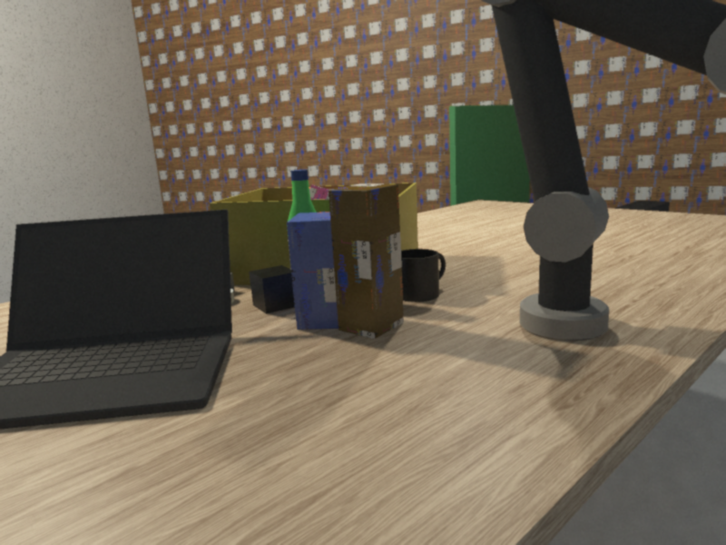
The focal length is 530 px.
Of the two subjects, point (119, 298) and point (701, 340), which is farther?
point (119, 298)

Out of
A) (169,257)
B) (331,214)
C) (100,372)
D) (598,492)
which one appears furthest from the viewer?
(598,492)

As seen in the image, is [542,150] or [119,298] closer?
[542,150]

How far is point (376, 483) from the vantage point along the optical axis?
0.447 m

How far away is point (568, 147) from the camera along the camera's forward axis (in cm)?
68.1

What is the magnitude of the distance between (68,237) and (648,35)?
839 millimetres

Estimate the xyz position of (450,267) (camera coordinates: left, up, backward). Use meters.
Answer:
(-0.187, 0.011, -1.121)

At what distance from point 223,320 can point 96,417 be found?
247 mm

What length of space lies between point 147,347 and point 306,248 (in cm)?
26.4

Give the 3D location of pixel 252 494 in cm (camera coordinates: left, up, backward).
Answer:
(9.3, -18.6, -44.2)

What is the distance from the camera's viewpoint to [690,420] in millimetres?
1902

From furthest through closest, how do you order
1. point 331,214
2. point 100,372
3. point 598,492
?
point 598,492 → point 331,214 → point 100,372

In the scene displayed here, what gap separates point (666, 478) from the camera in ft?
5.266

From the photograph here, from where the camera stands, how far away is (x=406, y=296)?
0.913 metres

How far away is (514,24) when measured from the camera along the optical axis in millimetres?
669

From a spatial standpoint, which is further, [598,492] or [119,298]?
[598,492]

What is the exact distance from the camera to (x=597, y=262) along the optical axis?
108.9 centimetres

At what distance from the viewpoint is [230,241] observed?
1.058 metres

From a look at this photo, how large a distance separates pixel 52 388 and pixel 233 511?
1.140 ft

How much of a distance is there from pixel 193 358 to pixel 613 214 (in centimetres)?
138.6

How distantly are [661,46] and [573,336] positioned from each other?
36.4 cm

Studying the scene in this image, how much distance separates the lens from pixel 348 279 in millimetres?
761

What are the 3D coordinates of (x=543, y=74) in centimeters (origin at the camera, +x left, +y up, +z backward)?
(-22.9, 25.2, -66.8)
